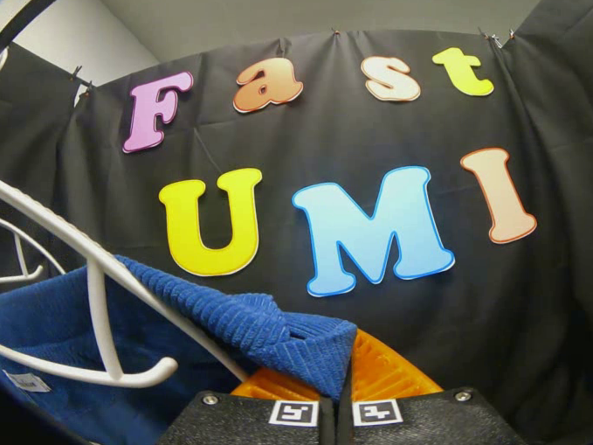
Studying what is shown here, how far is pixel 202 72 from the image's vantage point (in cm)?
77.3

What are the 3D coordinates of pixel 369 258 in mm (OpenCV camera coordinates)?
(165, 95, 621)

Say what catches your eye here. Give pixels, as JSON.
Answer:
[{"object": "white hanger", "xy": [73, 236]}]

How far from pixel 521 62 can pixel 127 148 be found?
1.42 meters

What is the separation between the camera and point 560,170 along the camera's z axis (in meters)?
0.56

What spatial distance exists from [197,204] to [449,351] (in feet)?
2.50

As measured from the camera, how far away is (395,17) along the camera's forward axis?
5.211 ft

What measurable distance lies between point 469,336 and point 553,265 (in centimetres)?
36.6

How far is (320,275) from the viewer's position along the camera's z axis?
0.62 meters

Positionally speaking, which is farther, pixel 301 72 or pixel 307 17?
pixel 307 17

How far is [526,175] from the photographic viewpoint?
621mm

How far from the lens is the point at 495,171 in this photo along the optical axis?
629mm

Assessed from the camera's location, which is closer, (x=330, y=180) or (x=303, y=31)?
(x=330, y=180)

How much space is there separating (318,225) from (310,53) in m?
0.65

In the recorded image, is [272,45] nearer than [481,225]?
No

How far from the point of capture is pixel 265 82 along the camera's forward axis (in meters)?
0.76

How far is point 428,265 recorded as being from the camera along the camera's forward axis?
0.60 m

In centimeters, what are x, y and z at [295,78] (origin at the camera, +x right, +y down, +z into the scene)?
(-1.6, -49.3, 75.1)
